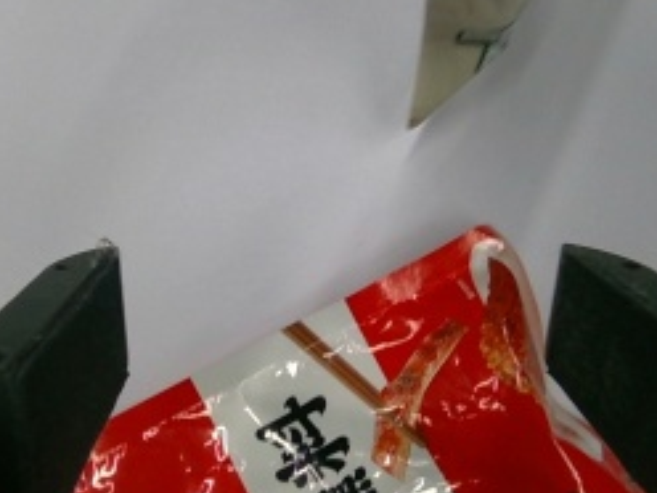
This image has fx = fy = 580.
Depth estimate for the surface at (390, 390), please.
Approx. 18.0 cm
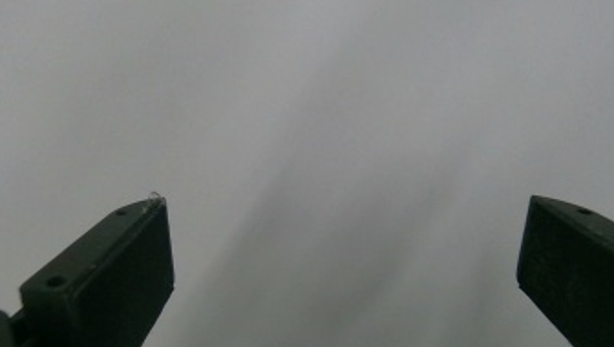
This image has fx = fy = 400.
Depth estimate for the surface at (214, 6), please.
Approx. 14.9 cm
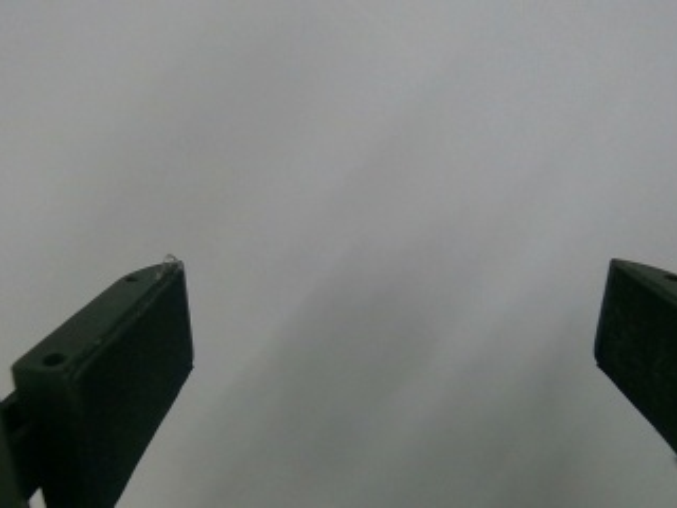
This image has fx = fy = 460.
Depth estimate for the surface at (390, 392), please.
Approx. 14.0 cm
